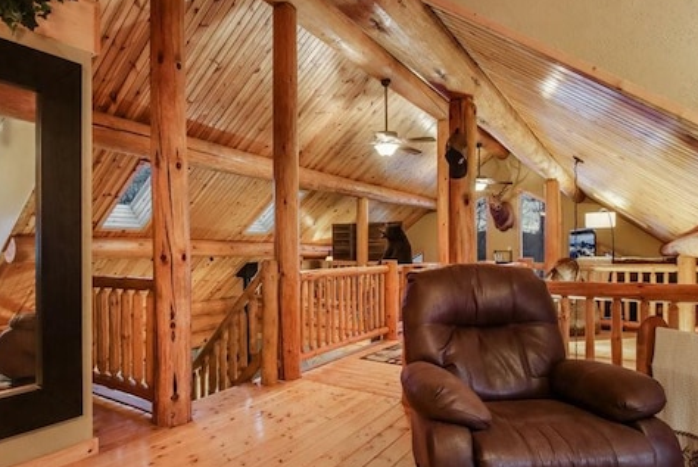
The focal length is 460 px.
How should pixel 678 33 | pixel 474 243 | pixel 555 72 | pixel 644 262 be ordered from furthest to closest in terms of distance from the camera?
pixel 644 262 → pixel 474 243 → pixel 555 72 → pixel 678 33

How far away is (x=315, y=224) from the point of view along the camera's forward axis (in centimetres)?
959

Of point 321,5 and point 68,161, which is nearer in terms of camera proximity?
point 68,161

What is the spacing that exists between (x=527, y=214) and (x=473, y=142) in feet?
23.5

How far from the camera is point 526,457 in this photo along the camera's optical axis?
1498 millimetres

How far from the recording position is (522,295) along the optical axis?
7.68 ft

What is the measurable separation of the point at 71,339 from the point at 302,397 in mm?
1624

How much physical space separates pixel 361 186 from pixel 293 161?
479cm

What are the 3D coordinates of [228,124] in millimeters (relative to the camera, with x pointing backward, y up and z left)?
(-5764, 1345, 1500)

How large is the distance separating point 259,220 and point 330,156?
5.47 feet

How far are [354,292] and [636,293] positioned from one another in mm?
2756

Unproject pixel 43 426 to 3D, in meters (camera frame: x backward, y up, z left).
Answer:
(-2.16, -0.94, 1.49)

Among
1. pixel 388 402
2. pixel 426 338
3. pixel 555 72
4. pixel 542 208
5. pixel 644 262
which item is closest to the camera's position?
pixel 426 338

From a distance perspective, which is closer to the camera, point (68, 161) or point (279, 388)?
point (68, 161)

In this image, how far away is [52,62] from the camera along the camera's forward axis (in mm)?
2260

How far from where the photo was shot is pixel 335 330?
4.72 metres

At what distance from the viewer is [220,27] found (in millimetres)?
4532

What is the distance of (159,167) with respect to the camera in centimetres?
274

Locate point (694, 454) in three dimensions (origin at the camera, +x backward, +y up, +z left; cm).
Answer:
(-205, -99, -155)

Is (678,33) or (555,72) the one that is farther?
(555,72)

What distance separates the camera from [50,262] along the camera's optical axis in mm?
2233

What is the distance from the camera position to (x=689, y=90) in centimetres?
175

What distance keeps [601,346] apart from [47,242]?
5.31m
